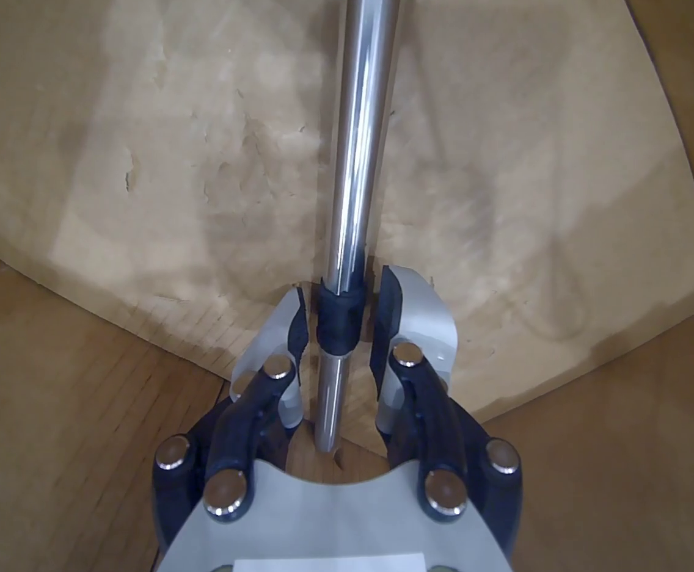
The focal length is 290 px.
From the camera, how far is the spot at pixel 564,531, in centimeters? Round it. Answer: 15 cm
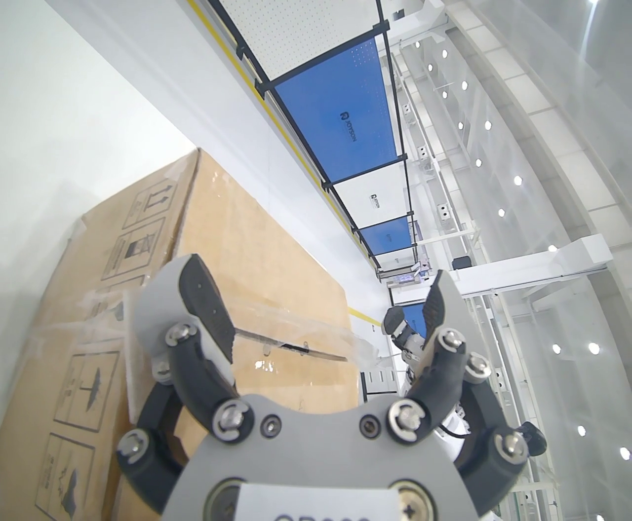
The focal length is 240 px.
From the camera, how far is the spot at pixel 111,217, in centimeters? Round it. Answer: 17 cm
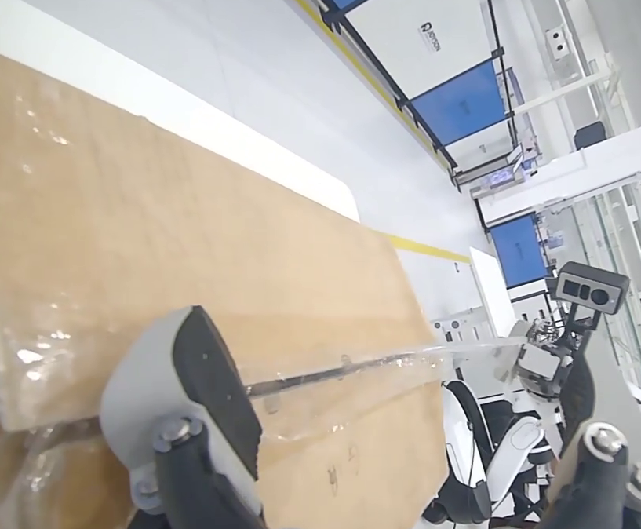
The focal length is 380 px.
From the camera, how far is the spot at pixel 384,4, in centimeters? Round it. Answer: 278 cm
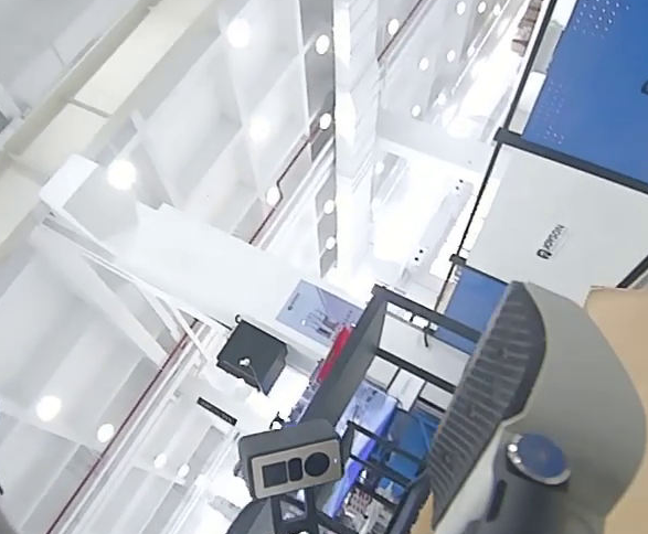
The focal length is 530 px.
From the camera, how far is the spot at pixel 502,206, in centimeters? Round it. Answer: 325 cm
